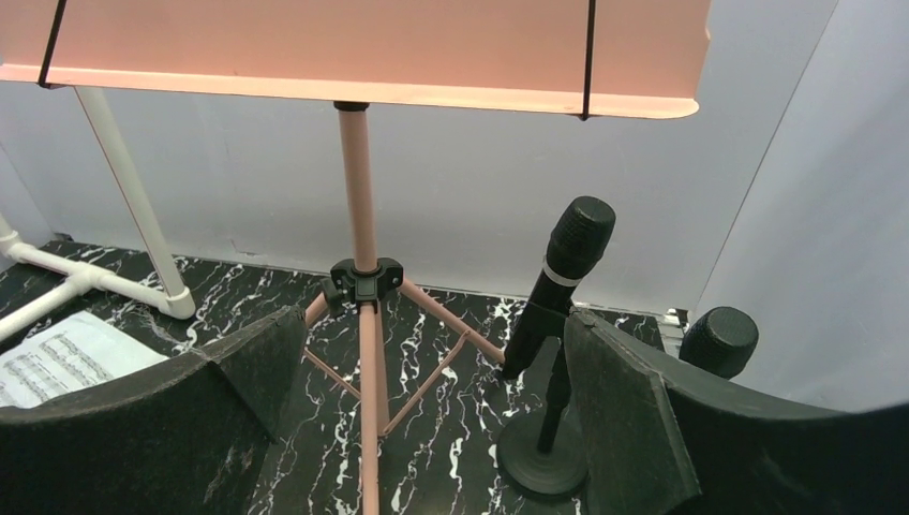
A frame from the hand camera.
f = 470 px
<question>distance left right from fingers to the black clamp seen at (x=355, y=287)?</question>
<answer>left 7.3 cm</answer>
<question>How far must the jaws travel forward to reach the level of the black clamp seen at (x=355, y=287)?</question>
<answer>15.0 cm</answer>
